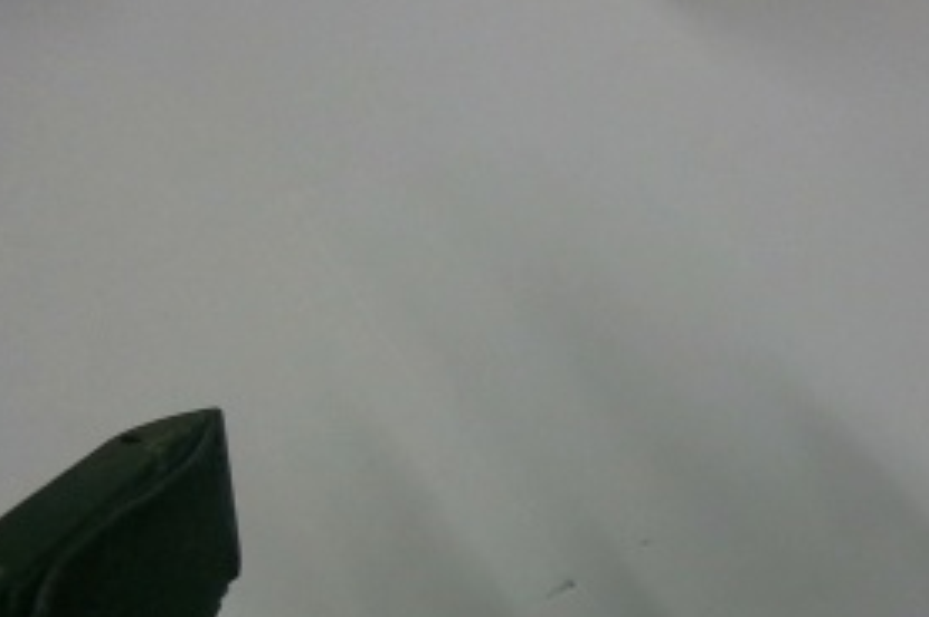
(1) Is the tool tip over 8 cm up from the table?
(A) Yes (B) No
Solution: (B)
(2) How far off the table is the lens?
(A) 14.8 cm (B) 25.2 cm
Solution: (A)
